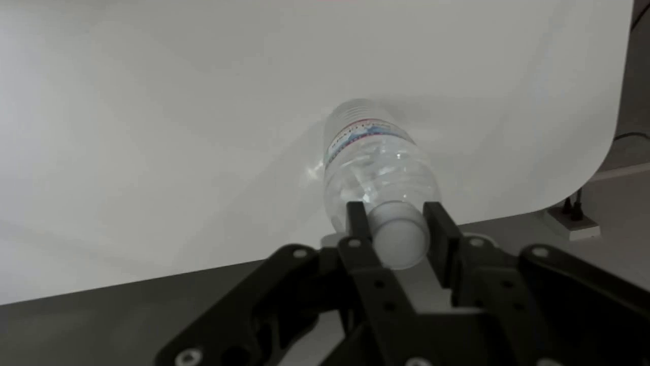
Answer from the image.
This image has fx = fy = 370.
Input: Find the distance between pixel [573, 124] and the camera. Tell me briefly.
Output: Maybe 14.1 inches.
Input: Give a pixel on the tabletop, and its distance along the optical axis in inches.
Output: [177, 126], 14.3 inches
